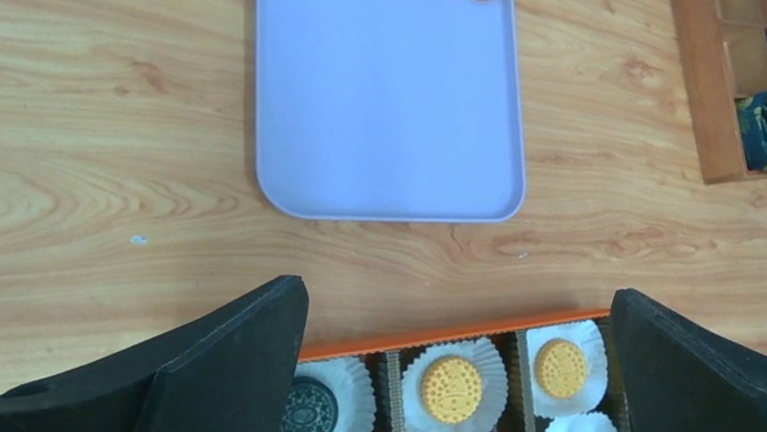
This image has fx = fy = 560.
- Ignoring left-right and up-down, how far ahead of the fingers along the approach axis is the lavender tray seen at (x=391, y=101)?
[A] 10.6 inches [B] 5.1 inches
- [A] 10.6 inches
- How far left or right should I steer the arm to line up with the lavender tray?
[A] right: 2.2 inches [B] left: 2.2 inches
- [B] left: 2.2 inches
- Would you say the golden cookie seen at (x=451, y=390) is less than 5.4 inches from the gripper's fingertips?
[A] Yes [B] No
- [B] No
